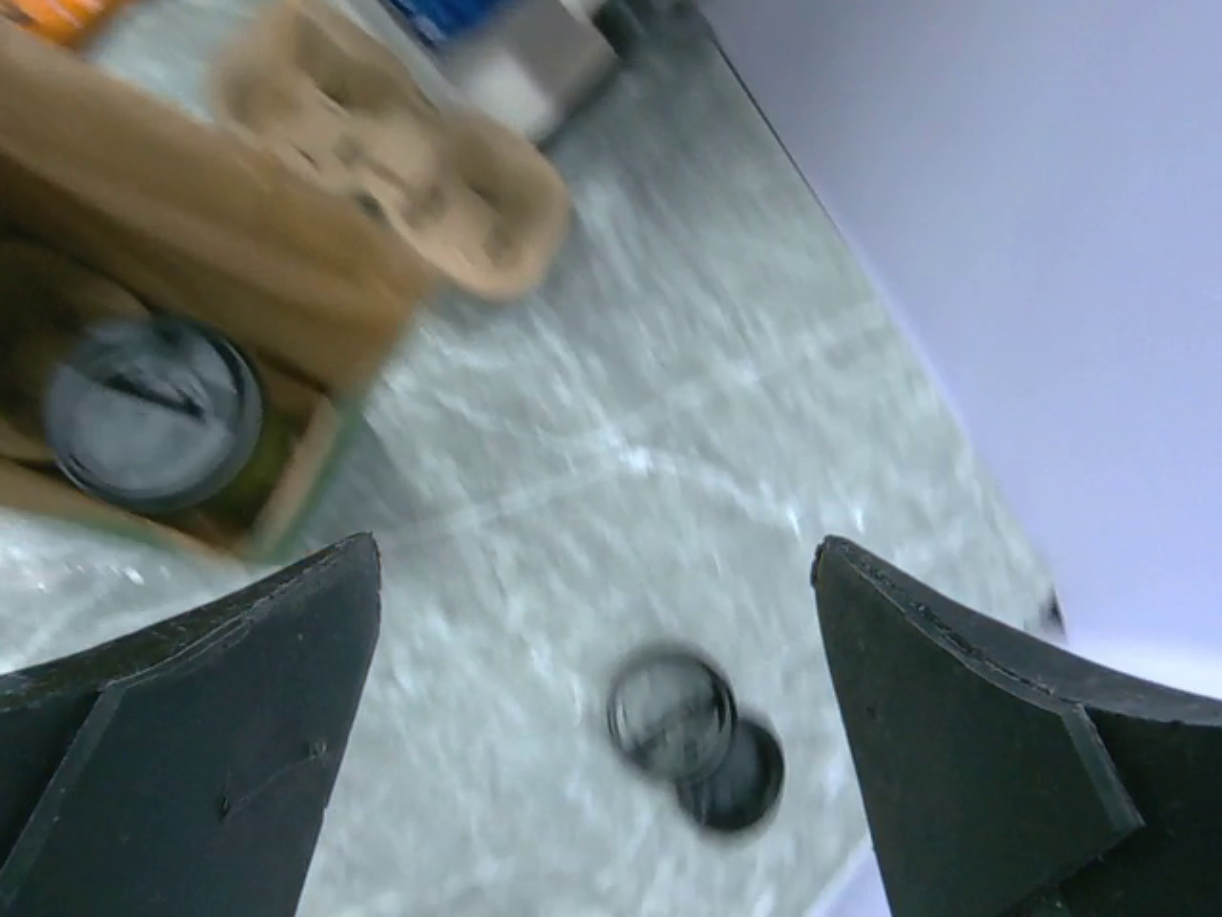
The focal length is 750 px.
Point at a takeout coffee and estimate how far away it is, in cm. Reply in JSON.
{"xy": [153, 411], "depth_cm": 32.0}
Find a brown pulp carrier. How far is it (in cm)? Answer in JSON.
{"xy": [401, 153], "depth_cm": 45.5}
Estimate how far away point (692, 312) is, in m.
0.592
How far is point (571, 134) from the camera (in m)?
0.564
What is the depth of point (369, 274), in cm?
25.2
